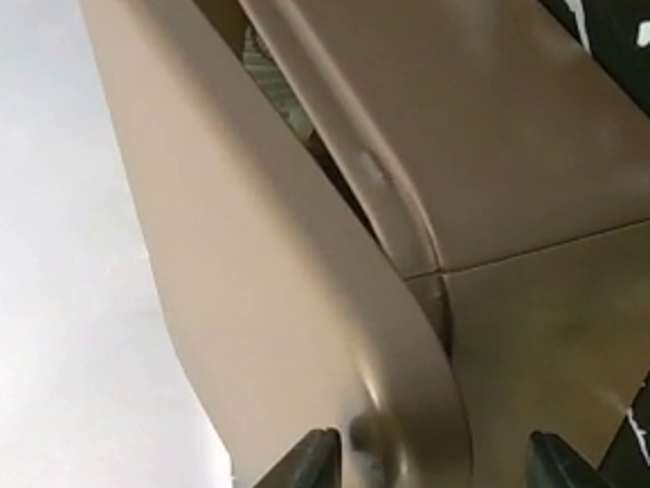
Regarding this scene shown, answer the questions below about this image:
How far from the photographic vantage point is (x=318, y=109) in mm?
160

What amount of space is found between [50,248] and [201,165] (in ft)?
1.52

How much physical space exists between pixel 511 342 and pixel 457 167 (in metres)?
0.03

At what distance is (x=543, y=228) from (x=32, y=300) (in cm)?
56.6

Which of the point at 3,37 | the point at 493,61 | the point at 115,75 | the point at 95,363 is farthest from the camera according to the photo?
the point at 95,363

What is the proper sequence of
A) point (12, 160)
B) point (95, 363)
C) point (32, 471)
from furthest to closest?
point (32, 471) → point (95, 363) → point (12, 160)

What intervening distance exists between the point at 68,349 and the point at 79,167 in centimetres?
18.3

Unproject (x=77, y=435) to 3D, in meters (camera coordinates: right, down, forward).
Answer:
(-0.214, 0.168, 0.789)

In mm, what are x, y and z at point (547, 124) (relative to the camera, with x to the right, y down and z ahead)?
(41, -22, 160)

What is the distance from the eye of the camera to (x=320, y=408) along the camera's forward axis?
0.16m

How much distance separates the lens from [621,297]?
154 millimetres

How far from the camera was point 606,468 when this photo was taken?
205 mm

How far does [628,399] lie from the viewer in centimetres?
18.4

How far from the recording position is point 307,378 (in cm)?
16.5

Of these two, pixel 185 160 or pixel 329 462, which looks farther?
pixel 185 160

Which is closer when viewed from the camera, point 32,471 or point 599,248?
point 599,248

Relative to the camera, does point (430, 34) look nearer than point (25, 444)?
Yes

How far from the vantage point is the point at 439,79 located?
0.547 ft

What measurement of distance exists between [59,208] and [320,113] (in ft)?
1.56

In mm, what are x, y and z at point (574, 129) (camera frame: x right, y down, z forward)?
(46, -21, 160)

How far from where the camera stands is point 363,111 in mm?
158

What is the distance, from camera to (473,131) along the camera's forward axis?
6.17 inches
